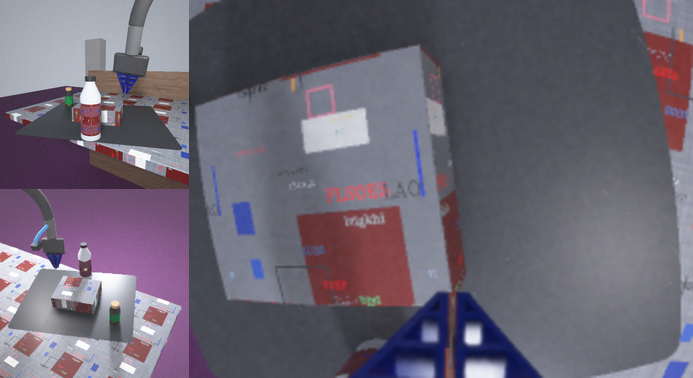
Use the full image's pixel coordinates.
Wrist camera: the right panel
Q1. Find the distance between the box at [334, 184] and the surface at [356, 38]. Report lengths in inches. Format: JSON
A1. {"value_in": 4.7}

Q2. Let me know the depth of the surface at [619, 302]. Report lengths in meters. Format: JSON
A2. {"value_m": 0.240}

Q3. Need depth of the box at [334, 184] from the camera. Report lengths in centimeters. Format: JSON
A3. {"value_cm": 21.1}

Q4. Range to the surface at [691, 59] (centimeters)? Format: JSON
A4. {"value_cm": 20.7}

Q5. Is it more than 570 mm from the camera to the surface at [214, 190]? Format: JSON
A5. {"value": false}

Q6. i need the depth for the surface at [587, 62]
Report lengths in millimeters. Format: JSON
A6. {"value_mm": 224}

